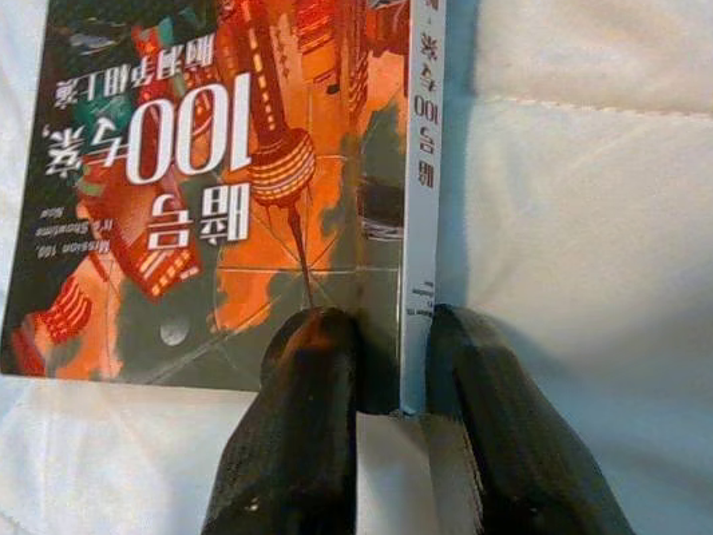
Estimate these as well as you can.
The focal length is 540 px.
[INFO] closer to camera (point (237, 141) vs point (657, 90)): point (657, 90)
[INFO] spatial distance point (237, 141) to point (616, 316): 8.9 cm
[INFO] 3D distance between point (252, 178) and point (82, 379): 7.2 cm
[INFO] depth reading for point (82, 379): 14.1 cm
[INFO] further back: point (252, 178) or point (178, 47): point (178, 47)
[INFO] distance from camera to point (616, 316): 9.2 cm
